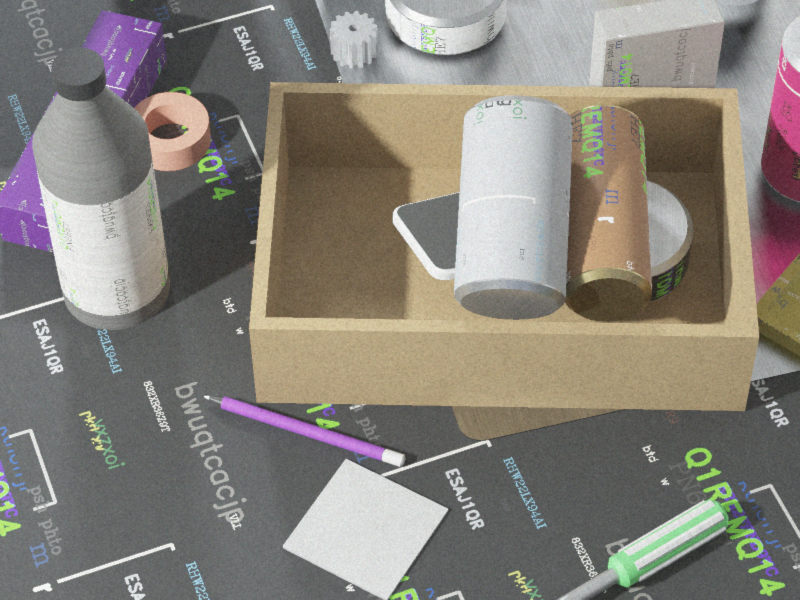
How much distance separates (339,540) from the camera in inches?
51.83

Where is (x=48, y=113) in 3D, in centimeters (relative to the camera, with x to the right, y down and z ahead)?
(-20.5, -10.9, 130.6)

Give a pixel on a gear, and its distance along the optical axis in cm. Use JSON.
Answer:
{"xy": [353, 39], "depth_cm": 153.8}

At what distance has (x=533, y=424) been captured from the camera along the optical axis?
53.83 inches

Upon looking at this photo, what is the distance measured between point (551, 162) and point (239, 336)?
0.772 feet

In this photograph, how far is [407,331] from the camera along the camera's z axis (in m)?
1.318

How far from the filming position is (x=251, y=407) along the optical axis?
1369 millimetres

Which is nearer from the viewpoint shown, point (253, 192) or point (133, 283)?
point (133, 283)

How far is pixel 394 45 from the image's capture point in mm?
1567

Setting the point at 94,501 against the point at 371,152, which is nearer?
the point at 94,501

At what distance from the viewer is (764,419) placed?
1370mm

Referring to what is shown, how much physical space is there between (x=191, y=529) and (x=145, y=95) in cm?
35.1

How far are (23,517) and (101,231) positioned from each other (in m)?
0.177

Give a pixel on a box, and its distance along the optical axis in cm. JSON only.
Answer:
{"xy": [657, 45], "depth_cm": 146.6}

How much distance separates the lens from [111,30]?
1.528m

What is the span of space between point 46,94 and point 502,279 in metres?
0.413

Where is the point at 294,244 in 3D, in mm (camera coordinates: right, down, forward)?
(-69, -36, 1453)

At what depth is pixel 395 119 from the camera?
1.455 meters

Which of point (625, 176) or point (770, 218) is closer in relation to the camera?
point (625, 176)
